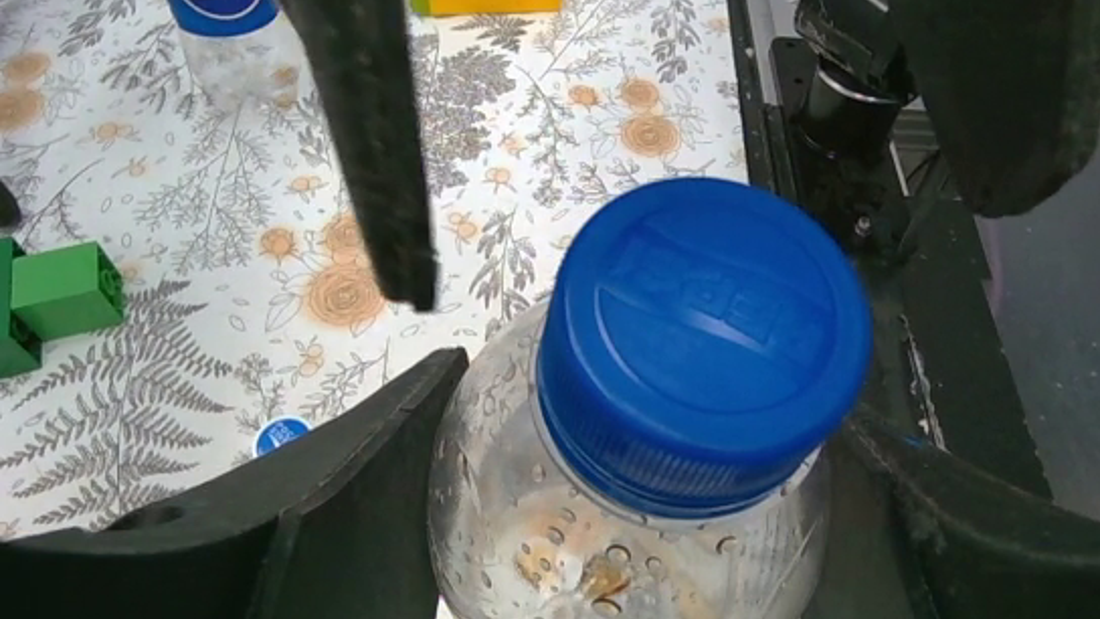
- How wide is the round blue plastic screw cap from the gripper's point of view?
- ~28 millimetres
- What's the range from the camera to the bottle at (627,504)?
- ~78 millimetres
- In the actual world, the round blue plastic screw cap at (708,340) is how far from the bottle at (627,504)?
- ~21 millimetres
